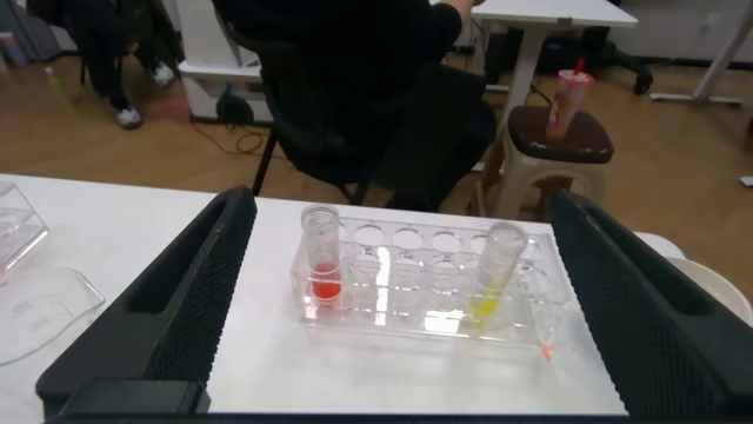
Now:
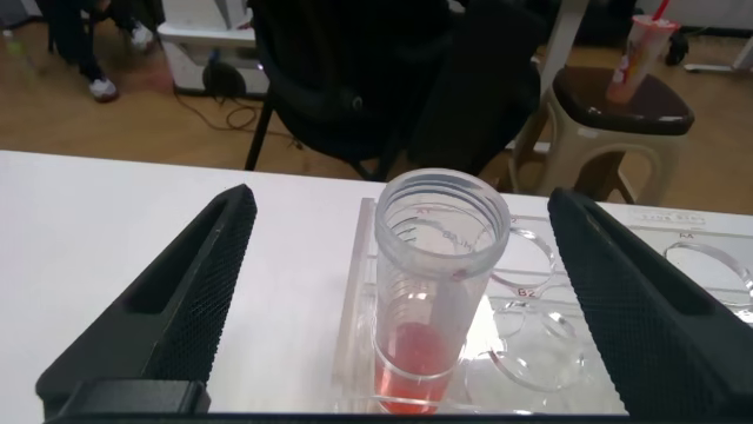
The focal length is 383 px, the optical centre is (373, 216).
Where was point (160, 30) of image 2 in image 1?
[180, 67]
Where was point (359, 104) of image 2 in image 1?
[341, 142]
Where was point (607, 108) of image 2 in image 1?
[546, 142]
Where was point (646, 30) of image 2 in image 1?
[569, 82]
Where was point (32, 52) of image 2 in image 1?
[65, 83]
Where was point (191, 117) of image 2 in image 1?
[205, 142]
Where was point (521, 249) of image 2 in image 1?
[401, 241]
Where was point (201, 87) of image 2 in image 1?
[215, 116]
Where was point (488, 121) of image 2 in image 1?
[443, 154]
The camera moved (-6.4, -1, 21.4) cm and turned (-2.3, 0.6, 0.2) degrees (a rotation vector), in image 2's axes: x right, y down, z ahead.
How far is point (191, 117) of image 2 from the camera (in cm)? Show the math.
Same point in image 1: (205, 142)
Lens distortion: small
Corrected for the turn = (205, 142) rotated by (2.3, -0.6, -0.2) degrees = (198, 126)
Disparity in y = 126 - 117 = 9 px, too small to triangulate
Depth by eye: about 169.1 cm
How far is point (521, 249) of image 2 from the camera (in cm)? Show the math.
Same point in image 1: (401, 241)
Lens distortion: small
Corrected for the turn = (401, 241) rotated by (2.3, -0.6, -0.2) degrees = (397, 225)
Disparity in x = 397 - 521 = -124 px
Pixels from centre = 397 - 373 = 24 px
Depth = (focal length * move right - pixels from centre * move ahead) / disparity = (383 * (-6.4) - 24 * 21.4) / (-124) = (-2451.2 - 513.6) / (-124) = -2964.8 / (-124) = 23.9 cm
